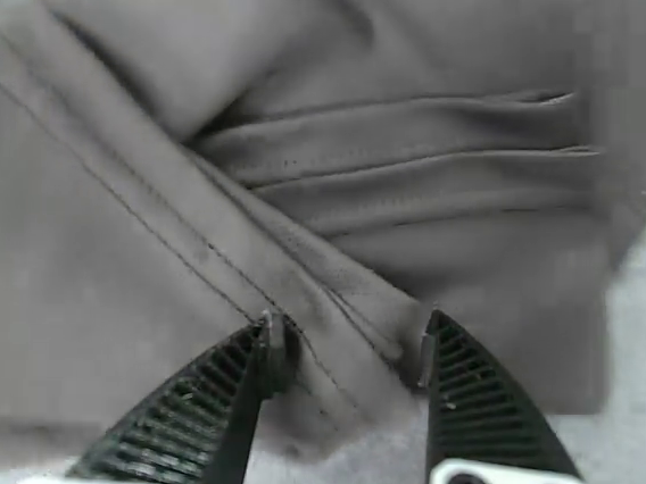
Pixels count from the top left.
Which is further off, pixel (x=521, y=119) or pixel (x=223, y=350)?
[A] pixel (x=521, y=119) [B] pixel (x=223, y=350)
A
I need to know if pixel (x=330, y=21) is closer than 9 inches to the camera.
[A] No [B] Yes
B
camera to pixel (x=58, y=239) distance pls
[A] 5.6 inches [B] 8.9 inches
A
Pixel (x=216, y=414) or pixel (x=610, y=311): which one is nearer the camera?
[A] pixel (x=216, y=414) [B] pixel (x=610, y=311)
A
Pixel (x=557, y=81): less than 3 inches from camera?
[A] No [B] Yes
A
